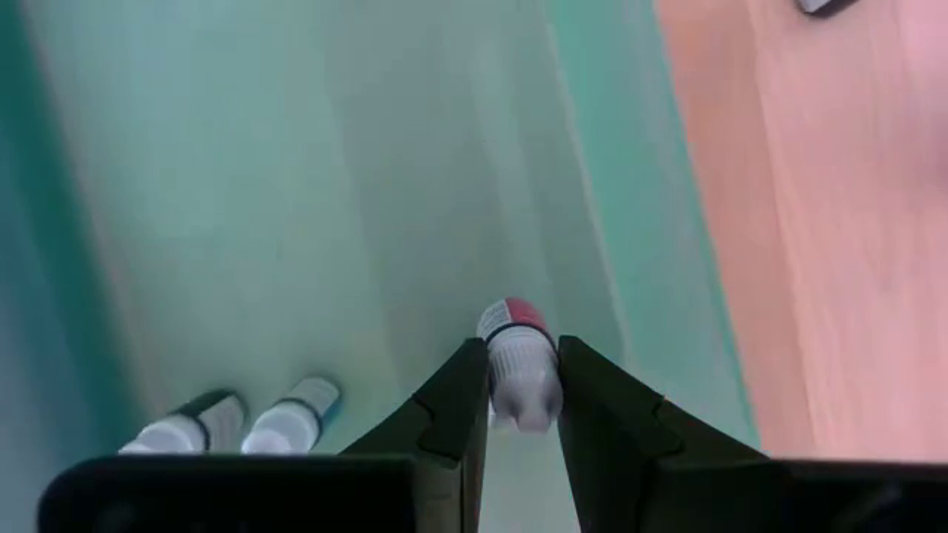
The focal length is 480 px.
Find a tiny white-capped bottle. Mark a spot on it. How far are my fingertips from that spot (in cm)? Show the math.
Where the fingertips would meet: pixel (522, 354), depth ~ 11.0 cm
Tiny white-capped bottle: pixel (288, 428), depth ~ 13.5 cm
Ahead = object depth - fingertip depth = 13.5 - 11.0 = 2.5 cm
Right of the fingertips ~ -6.4 cm
Down from the fingertips ~ 2.6 cm
Total distance = sqrt(ahead**2 + right**2 + down**2) = sqrt(2.5**2 + (-6.4)**2 + 2.6**2) = 7.3 cm
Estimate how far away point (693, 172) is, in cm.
16.2
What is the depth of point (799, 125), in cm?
15.9
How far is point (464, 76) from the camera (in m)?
0.161
